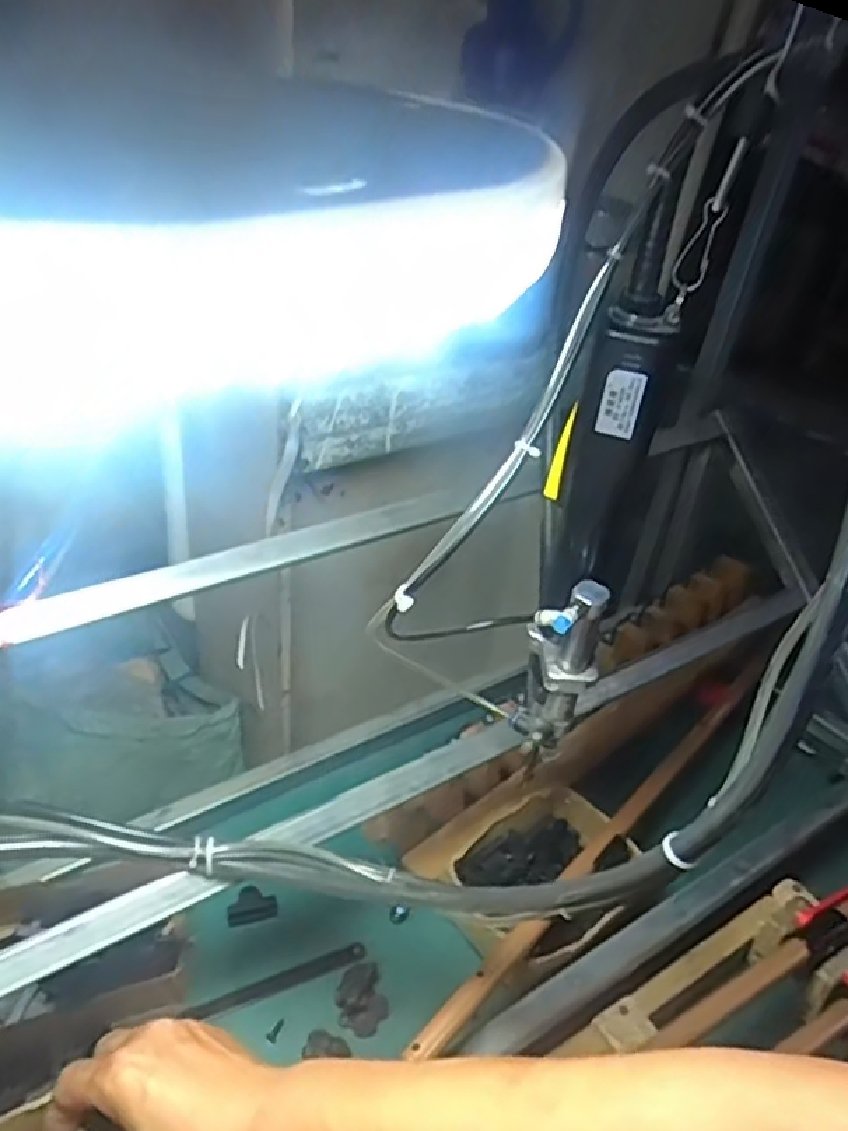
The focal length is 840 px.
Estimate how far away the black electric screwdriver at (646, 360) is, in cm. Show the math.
Edge pixels: (732, 59), (542, 602)
True size across the line of sight ≈ 27.1 cm
Apparent size = √((732 - 542)² + (602 - 59)²) = 575 px
Depth = focal length × true size / apparent size = 840 × 27.1 / 575 = 39.6 cm
